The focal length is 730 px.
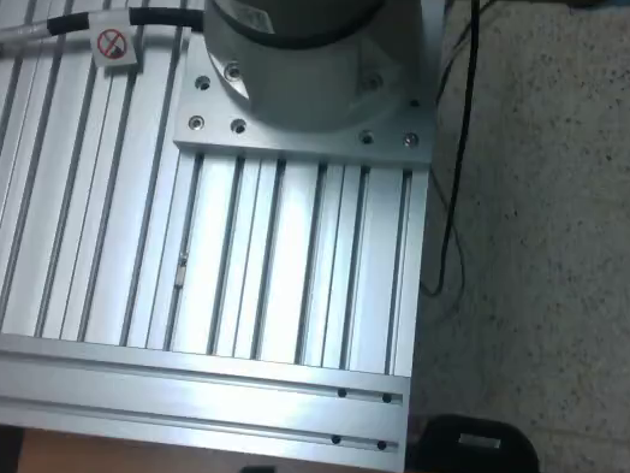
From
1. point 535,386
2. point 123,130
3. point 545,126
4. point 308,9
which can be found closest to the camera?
point 308,9

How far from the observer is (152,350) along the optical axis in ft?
1.623

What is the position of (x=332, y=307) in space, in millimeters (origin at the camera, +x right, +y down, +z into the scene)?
(12, 48, 494)

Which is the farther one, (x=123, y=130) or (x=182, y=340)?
(x=123, y=130)

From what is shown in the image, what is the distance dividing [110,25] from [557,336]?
962 mm

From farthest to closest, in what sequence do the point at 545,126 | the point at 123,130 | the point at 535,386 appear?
the point at 545,126
the point at 535,386
the point at 123,130

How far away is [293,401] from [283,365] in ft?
0.079

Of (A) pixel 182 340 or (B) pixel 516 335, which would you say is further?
(B) pixel 516 335

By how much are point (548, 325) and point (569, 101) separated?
0.419 m

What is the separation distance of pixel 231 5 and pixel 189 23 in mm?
141

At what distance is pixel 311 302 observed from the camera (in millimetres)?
500

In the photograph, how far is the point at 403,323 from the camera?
0.485 m

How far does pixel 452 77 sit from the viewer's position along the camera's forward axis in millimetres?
1379

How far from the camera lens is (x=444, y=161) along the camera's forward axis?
4.386 feet

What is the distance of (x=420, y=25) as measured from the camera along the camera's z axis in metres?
0.483

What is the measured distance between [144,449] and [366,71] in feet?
1.021

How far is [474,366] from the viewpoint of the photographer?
125.2 cm

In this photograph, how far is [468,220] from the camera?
1.317 m

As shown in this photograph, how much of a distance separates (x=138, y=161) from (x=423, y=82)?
0.211 m

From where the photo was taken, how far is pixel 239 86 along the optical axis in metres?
0.488

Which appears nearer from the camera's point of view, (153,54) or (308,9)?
(308,9)

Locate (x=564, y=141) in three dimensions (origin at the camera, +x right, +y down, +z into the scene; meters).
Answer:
(0.455, -0.174, 1.335)

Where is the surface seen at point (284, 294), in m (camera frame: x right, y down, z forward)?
(-0.021, 0.039, 0.498)
